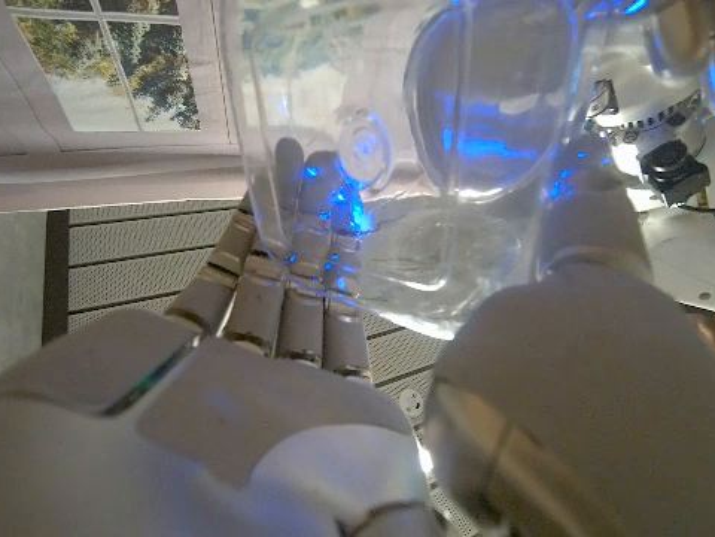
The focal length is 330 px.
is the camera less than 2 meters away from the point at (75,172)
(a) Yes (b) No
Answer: a
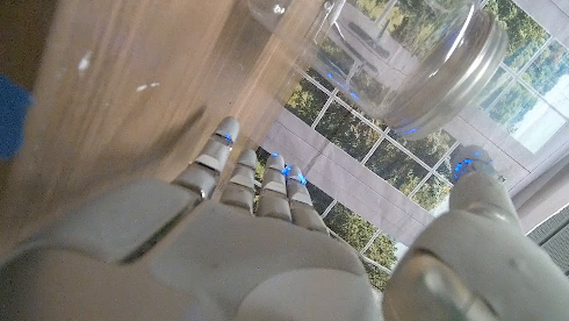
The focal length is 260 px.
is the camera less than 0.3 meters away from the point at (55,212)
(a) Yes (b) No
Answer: a
